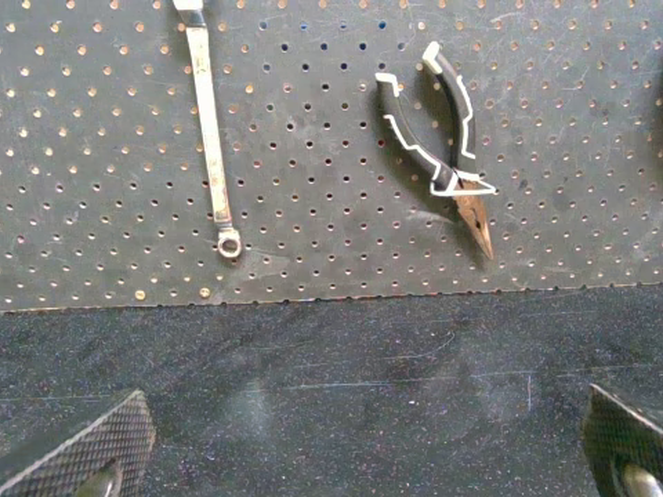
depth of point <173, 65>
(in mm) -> 302 millimetres, roughly.
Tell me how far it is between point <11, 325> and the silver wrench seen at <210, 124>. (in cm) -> Just about 23.2 centimetres.
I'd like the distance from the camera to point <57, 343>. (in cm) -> Maybe 34.8 centimetres.
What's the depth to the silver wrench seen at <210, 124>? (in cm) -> Its depth is about 31.5 centimetres.
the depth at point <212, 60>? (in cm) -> 30.1 centimetres, roughly.
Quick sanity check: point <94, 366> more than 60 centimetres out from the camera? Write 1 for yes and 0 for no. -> 0
